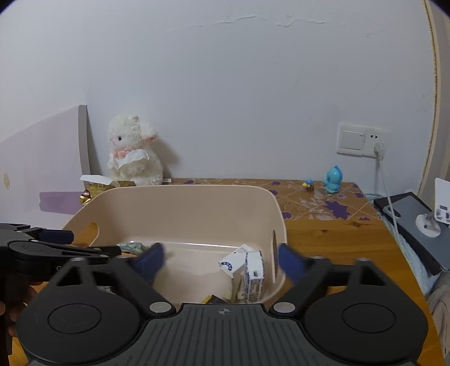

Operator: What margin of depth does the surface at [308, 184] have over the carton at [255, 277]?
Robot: 0.30 metres.
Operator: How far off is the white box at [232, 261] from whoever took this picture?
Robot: 0.32 metres.
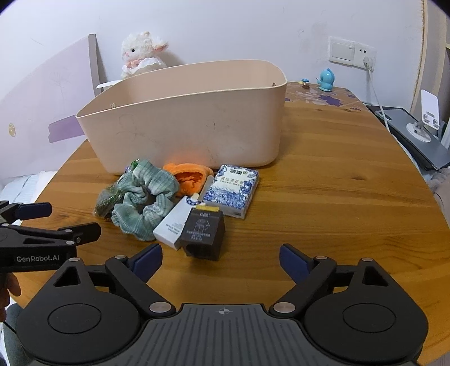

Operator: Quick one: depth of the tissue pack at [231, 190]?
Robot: 0.23 metres.
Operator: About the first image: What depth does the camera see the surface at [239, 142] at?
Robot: 0.58 metres.
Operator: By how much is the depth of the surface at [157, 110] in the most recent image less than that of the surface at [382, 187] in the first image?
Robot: 0.36 metres.
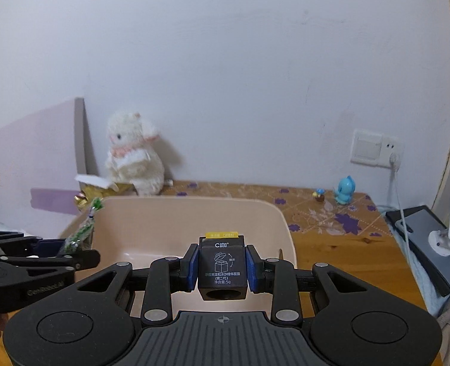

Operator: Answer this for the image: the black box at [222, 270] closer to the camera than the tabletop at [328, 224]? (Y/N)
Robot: Y.
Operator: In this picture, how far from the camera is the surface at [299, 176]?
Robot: 0.59 metres.
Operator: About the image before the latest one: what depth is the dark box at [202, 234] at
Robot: 0.19 metres.
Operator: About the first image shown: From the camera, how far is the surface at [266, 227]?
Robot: 0.31 metres.
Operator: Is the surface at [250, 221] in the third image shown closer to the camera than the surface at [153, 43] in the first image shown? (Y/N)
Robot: Y.
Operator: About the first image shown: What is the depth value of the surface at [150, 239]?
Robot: 0.38 metres.
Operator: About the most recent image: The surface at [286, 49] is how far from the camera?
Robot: 0.45 metres.
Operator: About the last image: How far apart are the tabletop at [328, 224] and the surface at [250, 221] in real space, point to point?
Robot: 0.23 metres.
